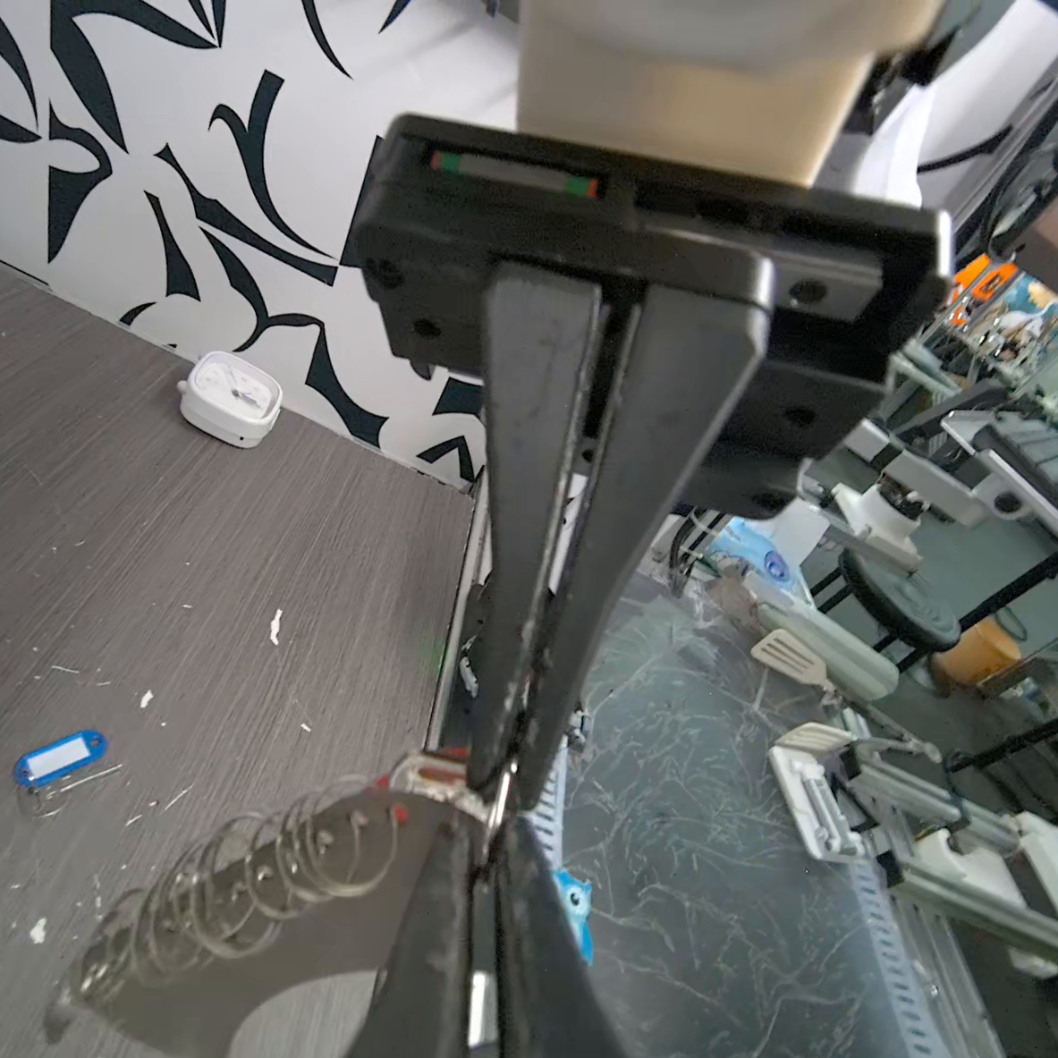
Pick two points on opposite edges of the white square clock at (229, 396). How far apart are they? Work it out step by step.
Real span ≈ 9.1 cm
Edge pixels: (208, 434), (249, 363)
Span in pixels = √((249 - 208)² + (434 - 363)²) = 82 px
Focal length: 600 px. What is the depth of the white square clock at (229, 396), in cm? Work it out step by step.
Depth = focal length × real span / span in pixels = 600 × 9.1 / 82 = 66.6 cm
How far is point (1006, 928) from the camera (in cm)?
63.6
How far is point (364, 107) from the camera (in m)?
0.598
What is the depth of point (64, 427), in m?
0.561
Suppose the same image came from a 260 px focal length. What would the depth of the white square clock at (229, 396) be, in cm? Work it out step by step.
Depth = focal length × real span / span in pixels = 260 × 9.1 / 82 = 28.9 cm
